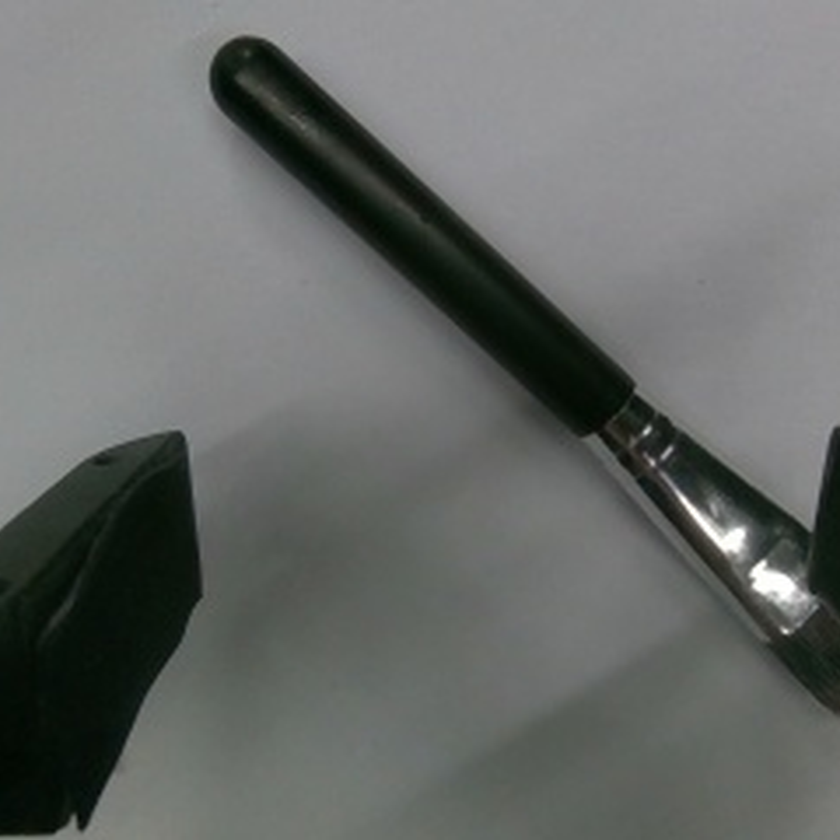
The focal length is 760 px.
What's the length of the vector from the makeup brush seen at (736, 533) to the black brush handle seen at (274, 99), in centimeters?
9.2 cm
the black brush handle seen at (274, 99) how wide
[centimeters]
1.1 cm
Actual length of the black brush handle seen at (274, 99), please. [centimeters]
7.4 cm
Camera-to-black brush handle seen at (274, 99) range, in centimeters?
10.3 cm
